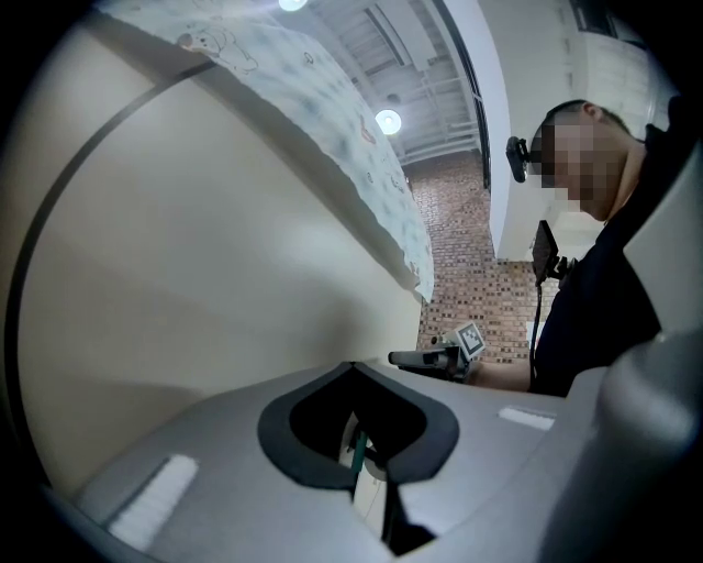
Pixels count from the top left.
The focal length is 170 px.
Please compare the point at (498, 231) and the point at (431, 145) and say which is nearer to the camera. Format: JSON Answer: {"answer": "point at (498, 231)"}
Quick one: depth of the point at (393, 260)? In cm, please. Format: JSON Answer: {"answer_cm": 34}
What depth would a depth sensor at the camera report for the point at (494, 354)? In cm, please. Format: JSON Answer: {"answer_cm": 169}
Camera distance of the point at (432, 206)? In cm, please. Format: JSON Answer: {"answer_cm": 300}
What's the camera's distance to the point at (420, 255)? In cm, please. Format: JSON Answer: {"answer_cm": 42}
